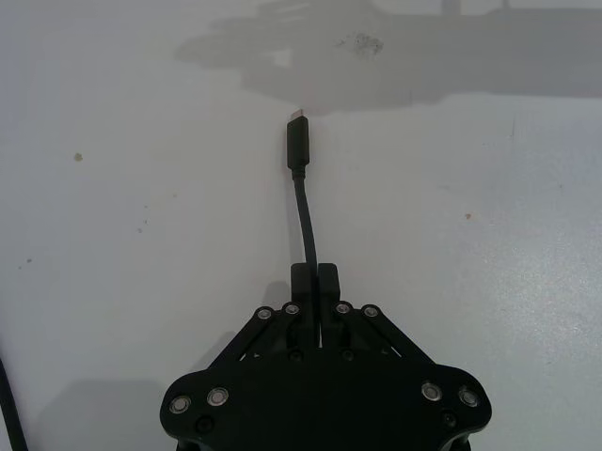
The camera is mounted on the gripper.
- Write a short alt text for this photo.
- A black robotic gripper above a white surface with a black cable between its fingers.
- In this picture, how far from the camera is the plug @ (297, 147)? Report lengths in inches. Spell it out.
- Eight inches
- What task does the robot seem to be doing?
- Handling a cable, perhaps to plug it in
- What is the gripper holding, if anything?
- A black cable
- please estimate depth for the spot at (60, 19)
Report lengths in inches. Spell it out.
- Ten inches
